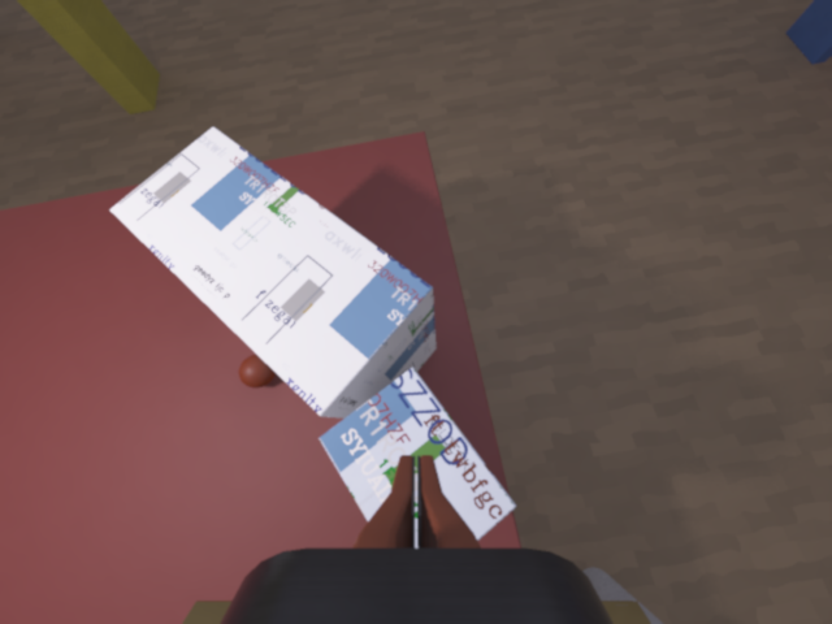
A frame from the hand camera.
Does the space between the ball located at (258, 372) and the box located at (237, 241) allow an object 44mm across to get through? no
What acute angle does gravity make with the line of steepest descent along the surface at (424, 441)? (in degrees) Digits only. 90
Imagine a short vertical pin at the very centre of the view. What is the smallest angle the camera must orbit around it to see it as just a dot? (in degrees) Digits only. 20
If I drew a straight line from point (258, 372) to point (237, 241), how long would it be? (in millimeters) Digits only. 178
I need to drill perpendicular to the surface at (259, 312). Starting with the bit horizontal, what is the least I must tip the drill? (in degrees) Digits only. 90
